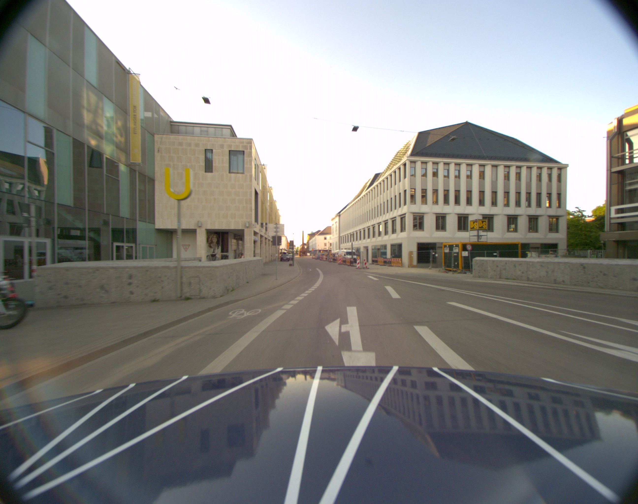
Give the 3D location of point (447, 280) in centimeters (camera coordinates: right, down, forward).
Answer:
(807, 164, 1422)

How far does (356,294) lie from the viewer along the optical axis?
354 inches

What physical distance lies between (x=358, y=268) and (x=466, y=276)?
10.8m

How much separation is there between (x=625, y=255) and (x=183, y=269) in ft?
100

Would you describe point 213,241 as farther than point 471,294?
Yes

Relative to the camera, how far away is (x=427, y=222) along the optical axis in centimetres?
2691

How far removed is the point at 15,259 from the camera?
2905cm

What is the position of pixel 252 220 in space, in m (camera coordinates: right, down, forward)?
(-7.34, -3.64, 24.27)

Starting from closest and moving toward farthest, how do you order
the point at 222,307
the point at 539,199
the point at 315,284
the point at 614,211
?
1. the point at 222,307
2. the point at 315,284
3. the point at 614,211
4. the point at 539,199

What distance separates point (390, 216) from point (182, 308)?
29343 mm

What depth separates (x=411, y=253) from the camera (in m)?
26.4

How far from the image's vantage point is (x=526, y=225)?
92.9 feet

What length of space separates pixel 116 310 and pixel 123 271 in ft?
3.99

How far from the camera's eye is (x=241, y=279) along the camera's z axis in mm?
10721

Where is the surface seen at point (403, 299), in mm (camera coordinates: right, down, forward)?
(2911, 1580, 7881)

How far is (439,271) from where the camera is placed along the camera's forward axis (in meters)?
22.1

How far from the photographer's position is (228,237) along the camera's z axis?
27206 mm

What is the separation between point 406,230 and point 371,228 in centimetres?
1205

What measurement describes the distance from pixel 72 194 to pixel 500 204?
4094cm

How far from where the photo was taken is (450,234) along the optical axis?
27210 mm

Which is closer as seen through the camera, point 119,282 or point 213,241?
point 119,282

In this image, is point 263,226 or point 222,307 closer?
point 222,307

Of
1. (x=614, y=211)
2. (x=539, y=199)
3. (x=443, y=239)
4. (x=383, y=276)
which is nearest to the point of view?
(x=383, y=276)
